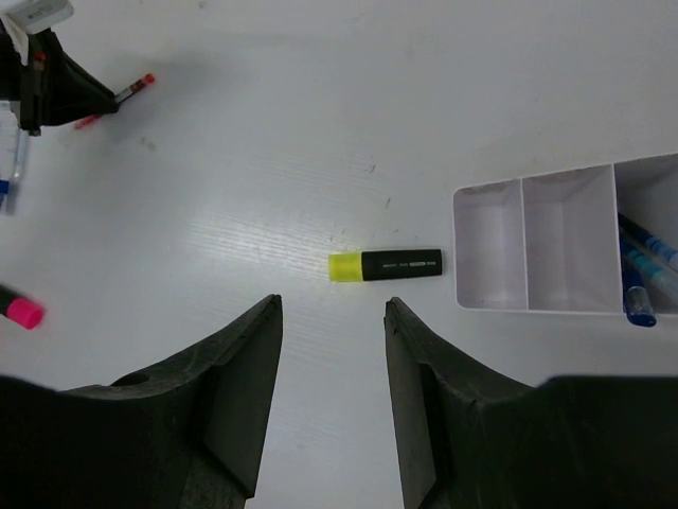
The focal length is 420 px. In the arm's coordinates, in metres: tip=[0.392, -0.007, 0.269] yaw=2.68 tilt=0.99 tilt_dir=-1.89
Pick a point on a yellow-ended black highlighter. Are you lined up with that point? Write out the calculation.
Yellow-ended black highlighter: at (368, 265)
Where the gripper would land if it went straight down: (401, 299)
Offset right in the picture ≈ -0.028 m
Offset up in the picture ≈ 0.032 m
Picture right, in the arm's axes = (cos(yaw), sin(yaw)) = (cos(2.68), sin(2.68)) = (-0.895, 0.445)
Picture up, in the arm's axes = (-sin(yaw), cos(yaw)) = (-0.445, -0.895)
Move = offset right × picture right + offset up × picture up = -0.028 × (-0.895, 0.445) + 0.032 × (-0.445, -0.895) = (0.011, -0.041) m
Goal = tip + move = (0.392, -0.007) + (0.011, -0.041) = (0.403, -0.048) m
Distance to move = √(0.011² + (-0.041)²) = 0.042 m
Lined up (within 0.02 m)? 0.042 ≥ 0.02, so no
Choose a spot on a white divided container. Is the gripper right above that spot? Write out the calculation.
White divided container: at (535, 238)
Where the gripper would land if it went straight down: (401, 299)
Offset right in the picture ≈ 0.120 m
Offset up in the picture ≈ 0.054 m
Picture right, in the arm's axes = (cos(yaw), sin(yaw)) = (cos(2.68), sin(2.68)) = (-0.895, 0.445)
Picture up, in the arm's axes = (-sin(yaw), cos(yaw)) = (-0.445, -0.895)
Move = offset right × picture right + offset up × picture up = 0.120 × (-0.895, 0.445) + 0.054 × (-0.445, -0.895) = (-0.131, 0.005) m
Goal = tip + move = (0.392, -0.007) + (-0.131, 0.005) = (0.261, -0.002) m
Distance to move = √((-0.131)² + 0.005²) = 0.131 m
Lined up (within 0.02 m)? 0.131 ≥ 0.02, so no
